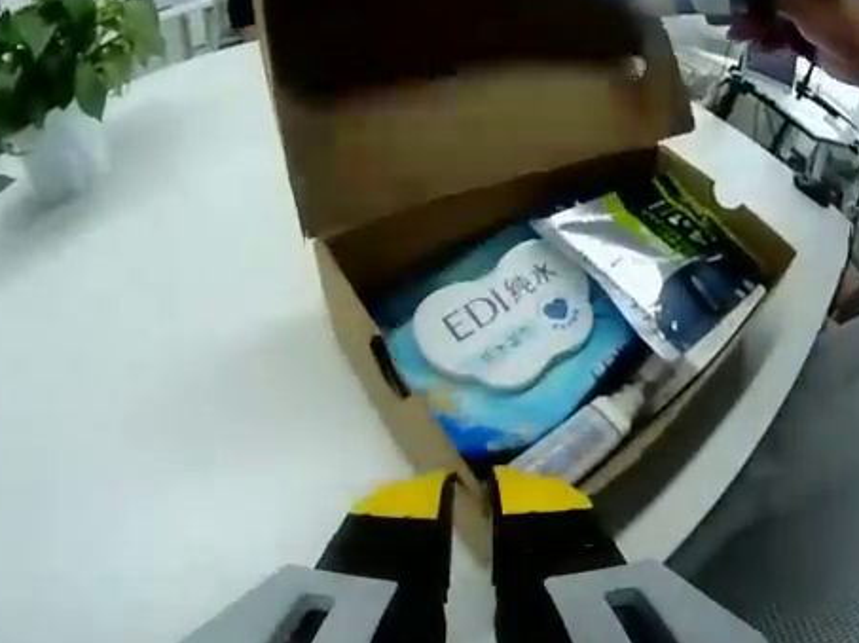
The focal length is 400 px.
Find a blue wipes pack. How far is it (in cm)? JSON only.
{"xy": [505, 336], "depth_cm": 21.6}
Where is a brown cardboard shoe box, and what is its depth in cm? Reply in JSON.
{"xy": [467, 74], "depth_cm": 19.7}
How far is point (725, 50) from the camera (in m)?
3.22
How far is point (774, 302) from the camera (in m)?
0.33
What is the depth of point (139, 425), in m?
0.18
